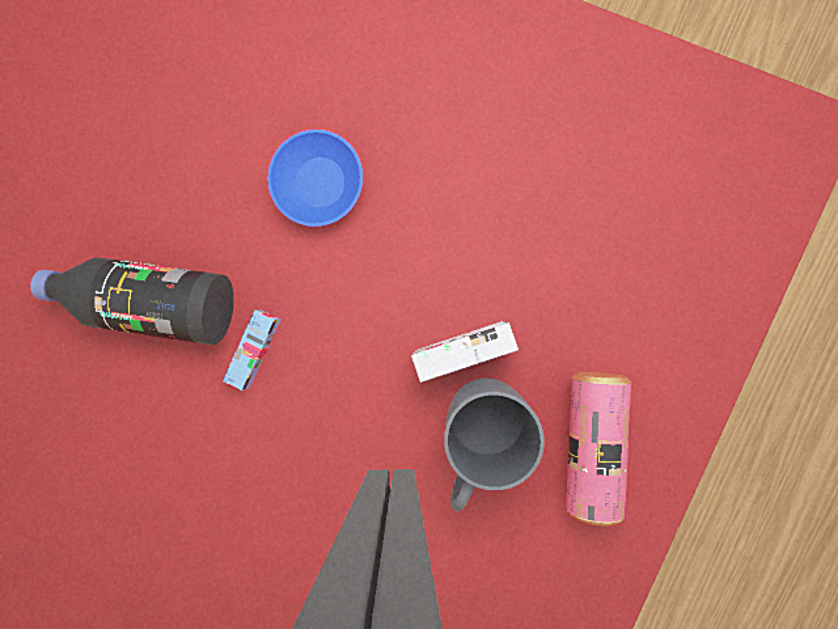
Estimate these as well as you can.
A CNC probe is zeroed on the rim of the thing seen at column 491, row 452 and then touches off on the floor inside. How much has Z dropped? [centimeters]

9

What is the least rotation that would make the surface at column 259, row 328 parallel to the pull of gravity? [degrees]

90

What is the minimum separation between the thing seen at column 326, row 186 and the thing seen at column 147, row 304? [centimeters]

8

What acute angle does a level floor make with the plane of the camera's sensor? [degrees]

4

